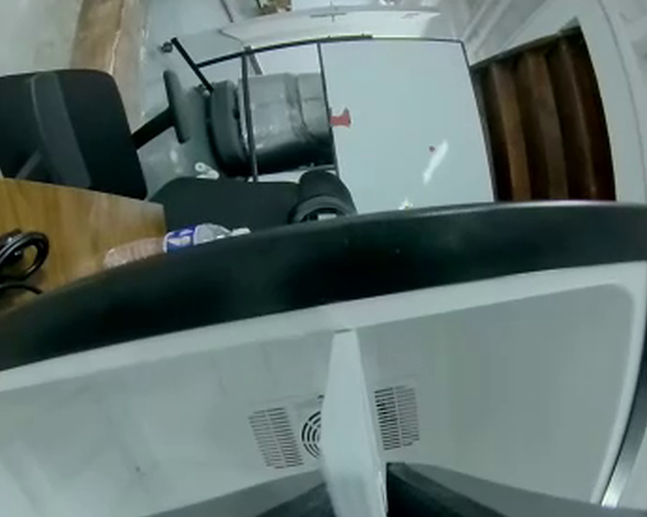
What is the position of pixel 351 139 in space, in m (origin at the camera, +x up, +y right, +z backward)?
(0.663, 0.139, -1.582)

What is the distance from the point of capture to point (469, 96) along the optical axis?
150.2 centimetres

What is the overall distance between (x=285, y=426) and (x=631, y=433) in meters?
0.311

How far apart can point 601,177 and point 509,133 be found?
0.669m

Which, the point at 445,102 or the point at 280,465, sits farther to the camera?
the point at 445,102

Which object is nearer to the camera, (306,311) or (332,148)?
(306,311)

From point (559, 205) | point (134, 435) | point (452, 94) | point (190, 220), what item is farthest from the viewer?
point (452, 94)

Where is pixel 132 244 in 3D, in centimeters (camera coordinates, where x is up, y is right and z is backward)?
(3.3, -28.7, -40.9)

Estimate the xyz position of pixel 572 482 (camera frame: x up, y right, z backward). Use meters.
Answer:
(-0.111, 0.129, -0.080)

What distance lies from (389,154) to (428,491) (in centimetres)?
165.7

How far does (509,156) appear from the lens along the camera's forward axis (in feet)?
5.567

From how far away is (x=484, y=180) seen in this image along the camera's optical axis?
1.483 metres

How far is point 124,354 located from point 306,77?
241.6 cm

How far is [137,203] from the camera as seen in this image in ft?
1.691

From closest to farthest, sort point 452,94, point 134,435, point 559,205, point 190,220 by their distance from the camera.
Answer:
point 559,205
point 134,435
point 190,220
point 452,94

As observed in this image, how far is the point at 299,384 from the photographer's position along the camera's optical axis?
0.282 m

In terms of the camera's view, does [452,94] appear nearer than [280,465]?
No

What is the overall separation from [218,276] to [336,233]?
0.031 m

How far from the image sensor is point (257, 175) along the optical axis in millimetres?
1926

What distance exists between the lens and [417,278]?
2.74 inches

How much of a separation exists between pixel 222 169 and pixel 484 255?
2234mm

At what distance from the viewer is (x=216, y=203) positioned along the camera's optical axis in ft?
2.822

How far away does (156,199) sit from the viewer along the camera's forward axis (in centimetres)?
92.2
